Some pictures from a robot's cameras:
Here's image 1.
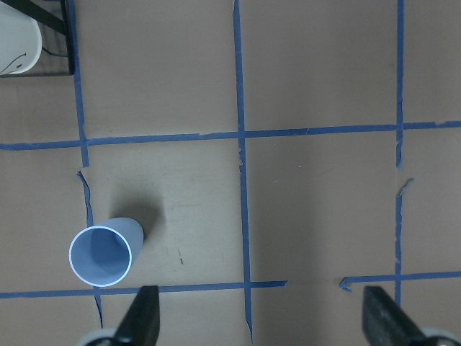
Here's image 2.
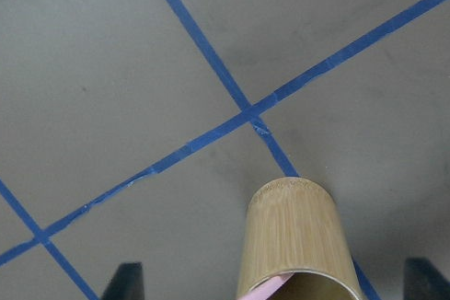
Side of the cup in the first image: left.
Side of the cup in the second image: right.
